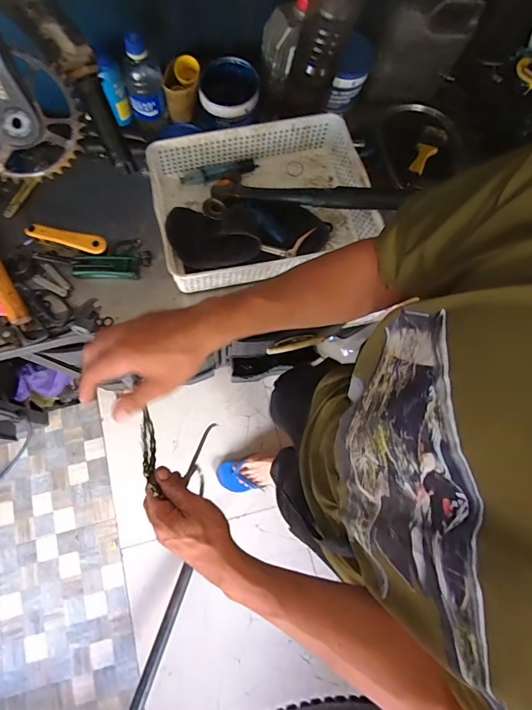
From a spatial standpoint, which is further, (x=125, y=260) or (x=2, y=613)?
(x=2, y=613)

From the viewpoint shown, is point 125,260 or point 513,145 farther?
point 513,145

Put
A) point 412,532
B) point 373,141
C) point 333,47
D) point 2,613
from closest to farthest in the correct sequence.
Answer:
point 412,532 < point 333,47 < point 373,141 < point 2,613

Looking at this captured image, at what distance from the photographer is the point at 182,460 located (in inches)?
52.82

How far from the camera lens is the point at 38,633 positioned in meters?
1.193

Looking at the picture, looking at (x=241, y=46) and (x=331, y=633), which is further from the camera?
(x=241, y=46)

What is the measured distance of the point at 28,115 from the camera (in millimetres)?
349

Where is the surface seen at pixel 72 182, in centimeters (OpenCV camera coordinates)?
(-32.4, -29.0, 58.7)

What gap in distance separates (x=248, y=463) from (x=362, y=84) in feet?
3.578

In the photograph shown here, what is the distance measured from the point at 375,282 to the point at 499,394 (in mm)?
211

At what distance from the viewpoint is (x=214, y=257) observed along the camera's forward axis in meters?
0.570

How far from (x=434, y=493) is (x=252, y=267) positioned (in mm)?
360

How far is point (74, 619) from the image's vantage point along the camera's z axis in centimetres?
121.5

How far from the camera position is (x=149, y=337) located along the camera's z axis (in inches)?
14.67

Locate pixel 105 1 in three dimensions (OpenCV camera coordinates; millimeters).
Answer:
(-230, -509, 480)

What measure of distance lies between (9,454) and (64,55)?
4.286 ft

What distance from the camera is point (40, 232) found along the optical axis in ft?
1.866

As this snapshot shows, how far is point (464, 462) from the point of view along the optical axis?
248mm

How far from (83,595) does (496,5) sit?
1.732 m

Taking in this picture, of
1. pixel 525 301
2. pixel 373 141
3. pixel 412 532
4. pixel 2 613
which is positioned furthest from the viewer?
pixel 2 613

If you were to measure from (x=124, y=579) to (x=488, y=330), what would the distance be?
1373 millimetres

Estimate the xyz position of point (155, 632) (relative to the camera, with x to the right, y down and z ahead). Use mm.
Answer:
(-342, 818, 1241)

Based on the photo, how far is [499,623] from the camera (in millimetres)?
225
